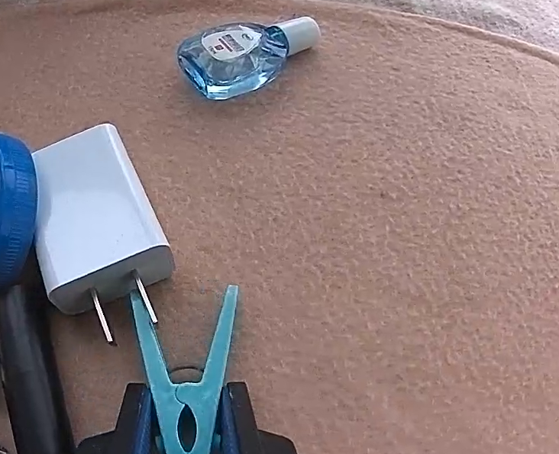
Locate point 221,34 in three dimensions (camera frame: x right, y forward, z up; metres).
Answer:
(-0.018, 0.159, 0.069)

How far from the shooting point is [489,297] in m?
0.14

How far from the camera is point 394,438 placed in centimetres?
12.3

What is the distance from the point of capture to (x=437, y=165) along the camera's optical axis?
16.4 cm

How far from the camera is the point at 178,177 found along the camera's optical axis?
151mm

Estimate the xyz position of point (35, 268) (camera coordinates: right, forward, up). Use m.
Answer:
(-0.068, 0.119, -0.011)

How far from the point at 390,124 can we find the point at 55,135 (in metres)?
0.12

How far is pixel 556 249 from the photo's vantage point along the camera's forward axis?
156 mm

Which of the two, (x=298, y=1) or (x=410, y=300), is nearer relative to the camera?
(x=410, y=300)

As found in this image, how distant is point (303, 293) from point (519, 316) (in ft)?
0.25

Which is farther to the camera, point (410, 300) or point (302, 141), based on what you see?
point (302, 141)

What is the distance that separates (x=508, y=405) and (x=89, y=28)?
0.21m

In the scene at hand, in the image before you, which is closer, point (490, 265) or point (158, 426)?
point (158, 426)

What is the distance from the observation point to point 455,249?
0.494 feet

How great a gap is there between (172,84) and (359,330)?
110 millimetres

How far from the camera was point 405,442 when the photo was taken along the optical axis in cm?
12.3

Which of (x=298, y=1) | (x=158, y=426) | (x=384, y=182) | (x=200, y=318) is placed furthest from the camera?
(x=298, y=1)

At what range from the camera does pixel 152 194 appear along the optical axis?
0.485 feet

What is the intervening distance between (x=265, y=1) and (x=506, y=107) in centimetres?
11.3

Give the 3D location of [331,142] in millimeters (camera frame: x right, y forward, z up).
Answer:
(19, 163, 30)

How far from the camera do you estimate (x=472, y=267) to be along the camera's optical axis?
14.9 centimetres

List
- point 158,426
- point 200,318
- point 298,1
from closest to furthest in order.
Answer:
point 158,426
point 200,318
point 298,1
